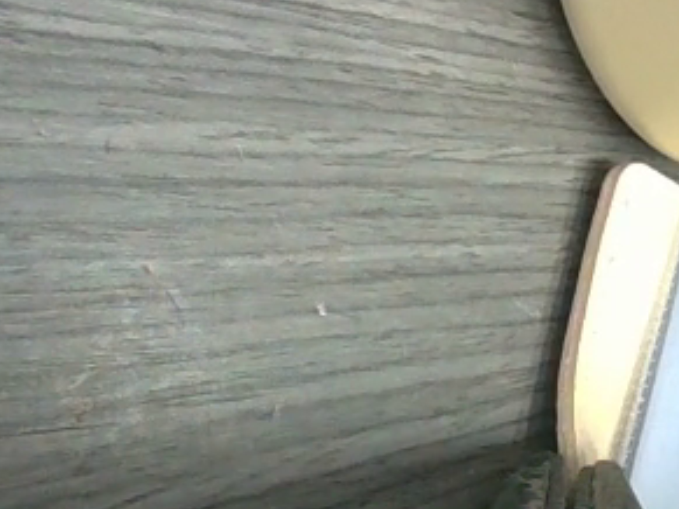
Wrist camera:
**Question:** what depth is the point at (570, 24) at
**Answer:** 15.0 centimetres

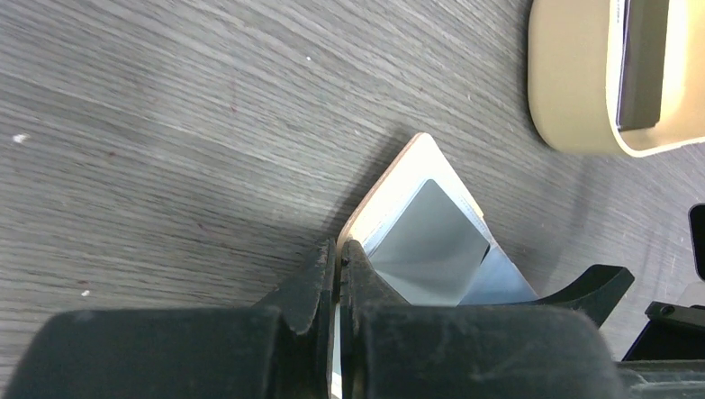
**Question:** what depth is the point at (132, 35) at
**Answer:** 10.7 centimetres

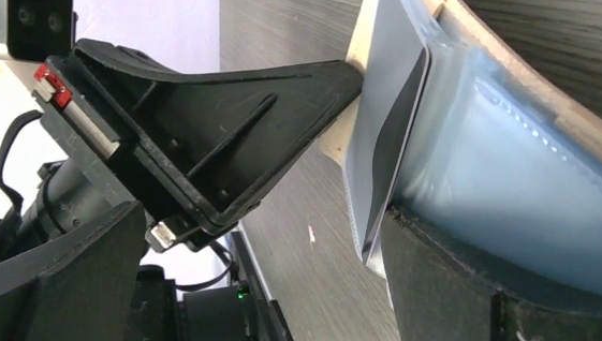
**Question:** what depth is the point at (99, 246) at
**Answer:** 10.7 centimetres

